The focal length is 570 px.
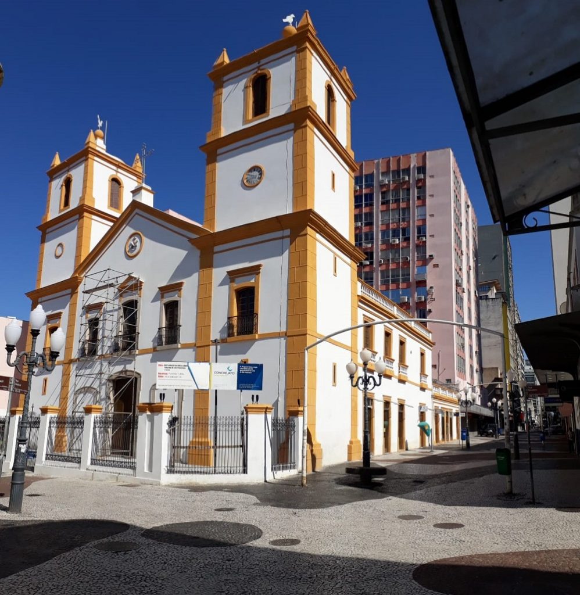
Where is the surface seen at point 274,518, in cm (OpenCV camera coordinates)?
(-32, 439, 1134)

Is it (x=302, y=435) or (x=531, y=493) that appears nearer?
(x=531, y=493)

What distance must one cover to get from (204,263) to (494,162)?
68.9 feet

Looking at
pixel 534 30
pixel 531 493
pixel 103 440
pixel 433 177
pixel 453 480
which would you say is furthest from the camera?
pixel 433 177

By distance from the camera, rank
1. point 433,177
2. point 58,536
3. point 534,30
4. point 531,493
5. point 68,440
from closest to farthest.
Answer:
point 534,30 → point 58,536 → point 531,493 → point 68,440 → point 433,177

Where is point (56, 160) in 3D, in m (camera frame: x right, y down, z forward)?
(-14.72, -8.65, 35.88)

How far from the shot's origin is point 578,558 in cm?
753

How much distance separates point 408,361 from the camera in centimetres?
3600

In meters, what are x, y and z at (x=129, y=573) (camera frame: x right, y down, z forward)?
(-2.04, 3.51, 7.27)

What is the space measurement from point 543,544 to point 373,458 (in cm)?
1933

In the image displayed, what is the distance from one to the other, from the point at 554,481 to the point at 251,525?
400 inches

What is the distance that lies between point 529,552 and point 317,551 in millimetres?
2977

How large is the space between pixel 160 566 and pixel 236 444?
12946 millimetres

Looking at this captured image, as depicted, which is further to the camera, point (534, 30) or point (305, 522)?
point (305, 522)

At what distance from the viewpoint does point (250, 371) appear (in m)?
20.4

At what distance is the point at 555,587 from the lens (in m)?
6.25

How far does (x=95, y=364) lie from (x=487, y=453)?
69.7 ft

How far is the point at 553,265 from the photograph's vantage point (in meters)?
37.1

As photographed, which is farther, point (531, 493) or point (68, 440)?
point (68, 440)

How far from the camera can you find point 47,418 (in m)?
21.6

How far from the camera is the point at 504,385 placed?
1258 cm

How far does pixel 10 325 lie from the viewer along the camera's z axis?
12.3 m

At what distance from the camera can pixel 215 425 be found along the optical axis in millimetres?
18406
